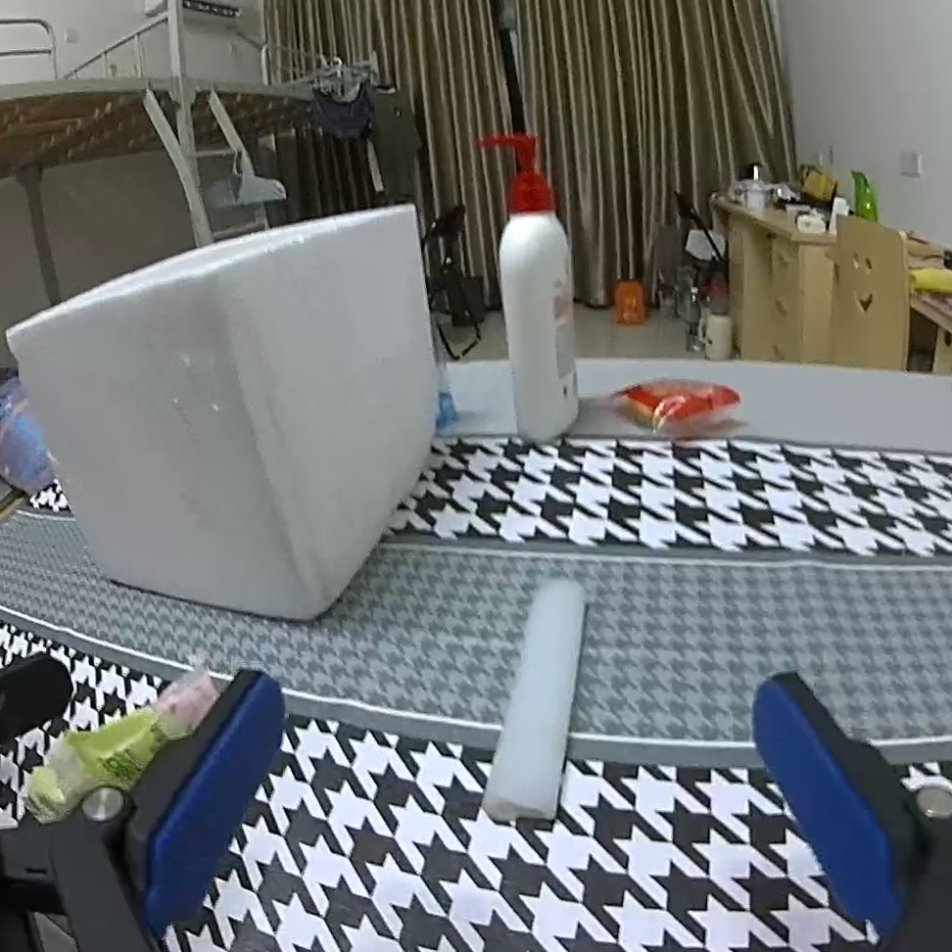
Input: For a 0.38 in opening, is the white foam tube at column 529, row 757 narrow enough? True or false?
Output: False
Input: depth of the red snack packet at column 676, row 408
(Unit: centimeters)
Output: 38
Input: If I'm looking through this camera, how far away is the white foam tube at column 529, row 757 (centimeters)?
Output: 18
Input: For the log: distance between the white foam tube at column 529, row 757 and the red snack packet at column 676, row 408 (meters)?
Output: 0.26
